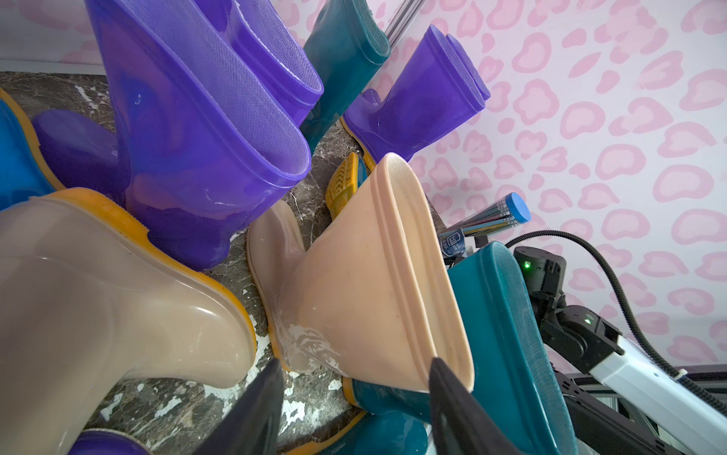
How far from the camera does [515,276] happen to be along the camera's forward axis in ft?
0.835

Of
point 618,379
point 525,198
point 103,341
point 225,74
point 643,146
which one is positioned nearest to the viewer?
point 225,74

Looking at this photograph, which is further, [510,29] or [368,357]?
[510,29]

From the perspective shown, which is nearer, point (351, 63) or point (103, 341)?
point (103, 341)

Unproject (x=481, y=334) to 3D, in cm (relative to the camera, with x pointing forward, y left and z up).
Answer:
(24.6, -12.2, -9.7)

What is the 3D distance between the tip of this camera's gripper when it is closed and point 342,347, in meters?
0.136

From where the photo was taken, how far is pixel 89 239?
0.193 m

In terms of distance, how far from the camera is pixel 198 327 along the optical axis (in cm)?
24.0

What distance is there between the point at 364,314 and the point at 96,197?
0.244 metres

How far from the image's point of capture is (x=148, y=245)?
0.229 meters

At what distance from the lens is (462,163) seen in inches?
28.62

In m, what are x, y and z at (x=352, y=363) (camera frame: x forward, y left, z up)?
(0.218, 0.002, -0.109)

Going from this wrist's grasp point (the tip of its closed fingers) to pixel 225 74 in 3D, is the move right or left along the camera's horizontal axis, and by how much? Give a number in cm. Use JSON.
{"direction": "left", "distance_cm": 7.7}

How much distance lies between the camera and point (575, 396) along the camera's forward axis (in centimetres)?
38.1

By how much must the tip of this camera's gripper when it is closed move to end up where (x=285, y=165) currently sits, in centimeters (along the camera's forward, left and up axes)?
(5.6, 4.1, 8.4)

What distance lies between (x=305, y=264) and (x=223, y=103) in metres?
0.170

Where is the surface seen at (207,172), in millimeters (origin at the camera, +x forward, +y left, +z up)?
(169, 98, 34)

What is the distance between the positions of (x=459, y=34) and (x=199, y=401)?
84.4 cm

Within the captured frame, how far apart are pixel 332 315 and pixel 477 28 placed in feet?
2.340

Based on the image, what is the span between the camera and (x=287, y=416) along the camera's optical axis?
0.329 m

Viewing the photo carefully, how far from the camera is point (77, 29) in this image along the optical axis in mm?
348

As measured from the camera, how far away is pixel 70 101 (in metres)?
0.338

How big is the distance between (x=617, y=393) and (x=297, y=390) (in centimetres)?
44.4

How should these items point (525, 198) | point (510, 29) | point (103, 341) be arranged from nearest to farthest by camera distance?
point (103, 341) → point (510, 29) → point (525, 198)

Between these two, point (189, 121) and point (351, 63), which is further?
point (351, 63)

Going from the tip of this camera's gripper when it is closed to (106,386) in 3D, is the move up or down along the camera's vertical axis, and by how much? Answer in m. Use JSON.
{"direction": "down", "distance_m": 0.052}

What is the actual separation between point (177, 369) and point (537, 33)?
2.675ft
